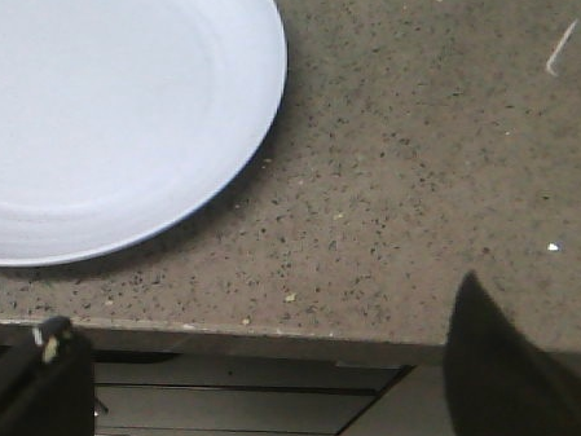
the plate at pixel x=65, y=62 left/right of gripper: left
forward reach from fingertips to the plate at pixel x=65, y=62: 24.1 cm
